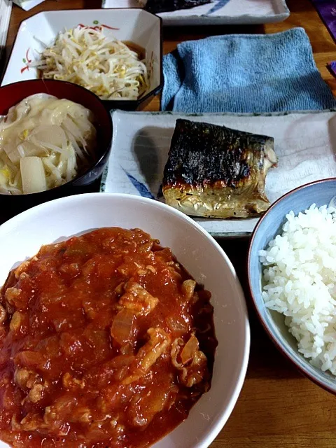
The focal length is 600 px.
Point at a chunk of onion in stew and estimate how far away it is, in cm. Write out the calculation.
Location: (122, 326)
Edges: (119, 343), (126, 309)
Apparent size = √((126 − 119)² + (343 − 309)²) = 35 px
Real size ≈ 2.5 cm
Distance = focal length × real size / apparent size = 600 × 2.5 / 35 = 42.9 cm
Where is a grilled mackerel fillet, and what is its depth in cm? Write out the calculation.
Location: (217, 171)
Edges: (166, 164), (264, 178)
Apparent size = √((264 − 166)² + (178 − 164)²) = 99 px
Real size ≈ 9.5 cm
Distance = focal length × real size / apparent size = 600 × 9.5 / 99 = 57.6 cm
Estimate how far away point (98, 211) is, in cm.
49.5
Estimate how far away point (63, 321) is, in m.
0.433
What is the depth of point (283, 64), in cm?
71.0
